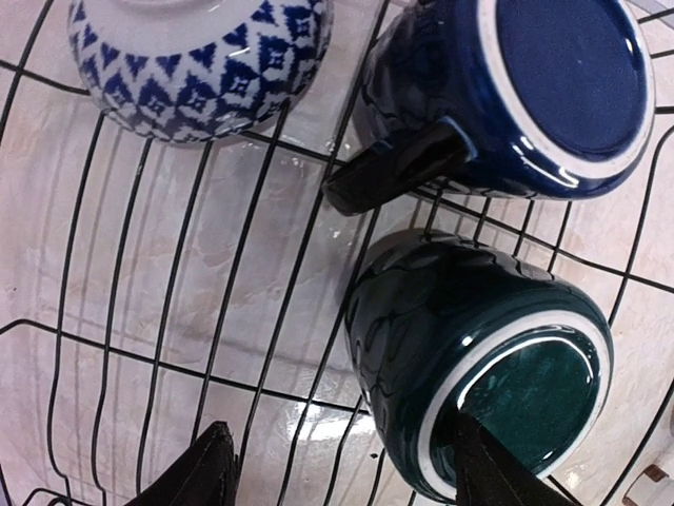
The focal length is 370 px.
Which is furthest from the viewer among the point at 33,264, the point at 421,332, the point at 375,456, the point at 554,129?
the point at 375,456

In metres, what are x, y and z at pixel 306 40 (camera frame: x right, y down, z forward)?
(-0.011, -0.076, 0.118)

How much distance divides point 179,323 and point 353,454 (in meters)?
0.134

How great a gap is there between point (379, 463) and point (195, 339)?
0.143 meters

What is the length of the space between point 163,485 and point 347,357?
0.471 ft

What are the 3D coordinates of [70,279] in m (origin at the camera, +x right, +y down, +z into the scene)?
(-0.146, 0.014, 0.166)

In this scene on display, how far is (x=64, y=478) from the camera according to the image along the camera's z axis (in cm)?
18.4

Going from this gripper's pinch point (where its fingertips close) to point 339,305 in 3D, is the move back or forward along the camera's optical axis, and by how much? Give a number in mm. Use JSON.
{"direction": "forward", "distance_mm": 99}

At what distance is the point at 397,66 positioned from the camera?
0.108m

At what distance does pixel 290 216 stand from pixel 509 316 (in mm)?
119

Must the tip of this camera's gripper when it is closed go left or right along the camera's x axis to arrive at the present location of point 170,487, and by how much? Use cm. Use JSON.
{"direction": "left", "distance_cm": 3.6}

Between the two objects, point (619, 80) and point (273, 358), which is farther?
point (273, 358)

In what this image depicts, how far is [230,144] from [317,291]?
0.085 metres

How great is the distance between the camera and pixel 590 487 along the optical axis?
282 millimetres

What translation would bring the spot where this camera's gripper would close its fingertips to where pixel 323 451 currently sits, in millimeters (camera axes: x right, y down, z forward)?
(-10, 72, 115)

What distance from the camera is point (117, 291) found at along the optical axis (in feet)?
0.564

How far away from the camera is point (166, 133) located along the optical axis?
0.420 ft

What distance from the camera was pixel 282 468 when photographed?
0.207 m

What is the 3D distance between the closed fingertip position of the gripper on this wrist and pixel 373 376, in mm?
27

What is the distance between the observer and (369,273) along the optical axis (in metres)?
0.171

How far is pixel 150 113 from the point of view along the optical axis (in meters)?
0.113

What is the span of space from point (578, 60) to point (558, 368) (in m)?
0.088

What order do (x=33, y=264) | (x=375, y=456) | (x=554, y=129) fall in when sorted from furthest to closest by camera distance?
(x=375, y=456)
(x=33, y=264)
(x=554, y=129)

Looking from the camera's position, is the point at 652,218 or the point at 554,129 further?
the point at 652,218

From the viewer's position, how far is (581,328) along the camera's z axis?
9.1cm

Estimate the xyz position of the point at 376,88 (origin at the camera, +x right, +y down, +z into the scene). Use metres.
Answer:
(0.014, -0.062, 0.130)

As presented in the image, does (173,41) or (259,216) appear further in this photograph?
(259,216)
